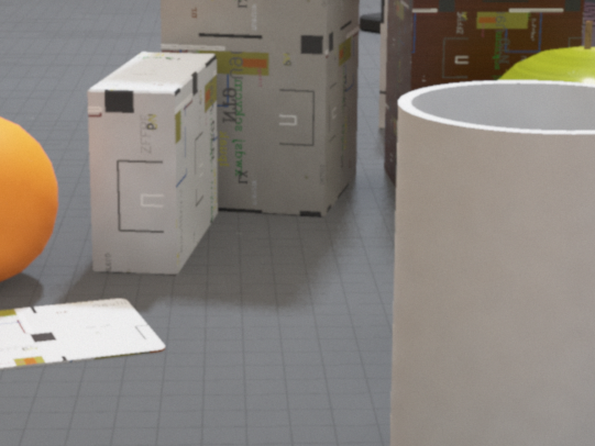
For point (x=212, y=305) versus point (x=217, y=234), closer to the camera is point (x=212, y=305).
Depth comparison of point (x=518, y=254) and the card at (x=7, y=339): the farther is the card at (x=7, y=339).
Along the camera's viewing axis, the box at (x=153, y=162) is 21.1 in out.
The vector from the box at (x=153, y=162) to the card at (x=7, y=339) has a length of 3.6 in.
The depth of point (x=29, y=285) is 21.1 in.
